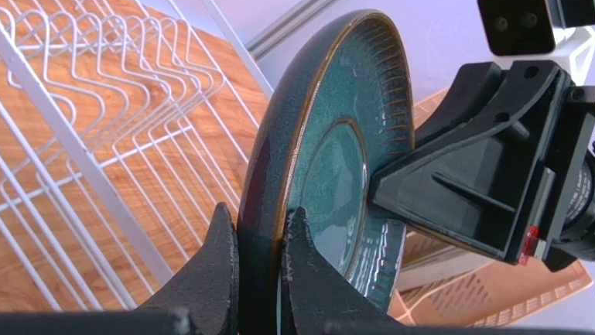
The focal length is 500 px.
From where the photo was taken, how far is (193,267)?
0.312ft

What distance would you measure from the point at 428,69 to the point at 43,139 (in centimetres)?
64.9

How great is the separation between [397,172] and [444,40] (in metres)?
0.689

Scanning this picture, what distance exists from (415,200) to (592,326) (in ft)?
2.375

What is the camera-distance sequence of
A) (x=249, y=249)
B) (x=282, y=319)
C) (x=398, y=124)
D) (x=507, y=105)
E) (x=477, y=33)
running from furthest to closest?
(x=477, y=33) > (x=507, y=105) > (x=398, y=124) > (x=249, y=249) > (x=282, y=319)

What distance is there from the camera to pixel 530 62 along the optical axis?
10.22 inches

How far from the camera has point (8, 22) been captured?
1.333ft

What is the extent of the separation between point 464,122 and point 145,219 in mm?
282

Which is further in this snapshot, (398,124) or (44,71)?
(44,71)

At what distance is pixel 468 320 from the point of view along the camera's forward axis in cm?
73.2

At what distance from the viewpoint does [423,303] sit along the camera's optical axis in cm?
72.7

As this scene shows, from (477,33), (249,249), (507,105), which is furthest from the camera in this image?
(477,33)

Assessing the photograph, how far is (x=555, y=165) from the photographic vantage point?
0.256 metres

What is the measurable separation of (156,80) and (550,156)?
430 millimetres

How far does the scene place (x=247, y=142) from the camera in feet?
2.284

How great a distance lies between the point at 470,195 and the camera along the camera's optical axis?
0.787ft

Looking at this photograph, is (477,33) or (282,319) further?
(477,33)

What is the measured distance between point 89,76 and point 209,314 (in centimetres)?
44.6

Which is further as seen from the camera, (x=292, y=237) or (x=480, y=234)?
(x=480, y=234)

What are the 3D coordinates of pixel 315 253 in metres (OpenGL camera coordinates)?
(0.003, -0.018, -0.106)

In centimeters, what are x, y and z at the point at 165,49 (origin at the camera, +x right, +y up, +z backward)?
(-17.0, 15.1, -63.3)

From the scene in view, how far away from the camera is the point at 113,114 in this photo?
467mm

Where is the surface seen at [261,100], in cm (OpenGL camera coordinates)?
(-6.2, 11.2, -83.4)
